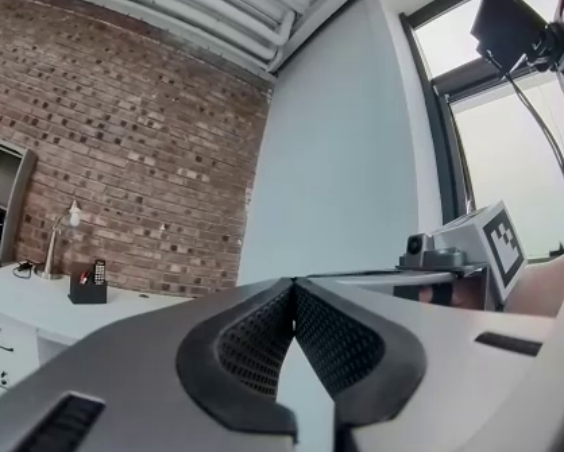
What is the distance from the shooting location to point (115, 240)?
1000mm

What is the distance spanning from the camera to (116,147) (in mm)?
971

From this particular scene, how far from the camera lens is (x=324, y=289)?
93 millimetres

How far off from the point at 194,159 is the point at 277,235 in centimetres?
72.8

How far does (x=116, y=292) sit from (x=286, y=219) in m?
1.036

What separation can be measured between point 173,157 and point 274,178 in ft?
2.186

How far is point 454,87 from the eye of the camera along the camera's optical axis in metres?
0.587

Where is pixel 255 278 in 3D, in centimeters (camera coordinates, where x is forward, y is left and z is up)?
(126.0, 16.0, -32.3)

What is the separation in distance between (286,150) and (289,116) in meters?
0.285

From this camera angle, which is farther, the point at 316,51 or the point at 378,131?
the point at 316,51

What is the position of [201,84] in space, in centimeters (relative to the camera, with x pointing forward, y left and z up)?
(122.6, 61.8, 101.8)

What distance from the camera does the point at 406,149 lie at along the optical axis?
2.153 feet

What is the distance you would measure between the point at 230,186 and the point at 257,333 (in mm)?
1379

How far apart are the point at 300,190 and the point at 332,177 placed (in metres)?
0.215

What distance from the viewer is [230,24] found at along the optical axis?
3.247 feet

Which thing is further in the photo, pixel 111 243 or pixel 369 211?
pixel 111 243

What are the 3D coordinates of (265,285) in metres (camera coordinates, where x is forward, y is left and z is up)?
(0.103, 0.008, -0.030)

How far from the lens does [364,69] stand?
2.741ft

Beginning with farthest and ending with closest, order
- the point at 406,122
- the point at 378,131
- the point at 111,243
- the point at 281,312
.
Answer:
the point at 111,243
the point at 378,131
the point at 406,122
the point at 281,312

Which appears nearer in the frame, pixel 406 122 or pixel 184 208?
pixel 406 122

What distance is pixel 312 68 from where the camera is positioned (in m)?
1.208

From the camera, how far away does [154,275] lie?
112.4 cm

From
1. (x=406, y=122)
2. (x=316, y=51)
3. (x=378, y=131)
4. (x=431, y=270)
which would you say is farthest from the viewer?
(x=316, y=51)
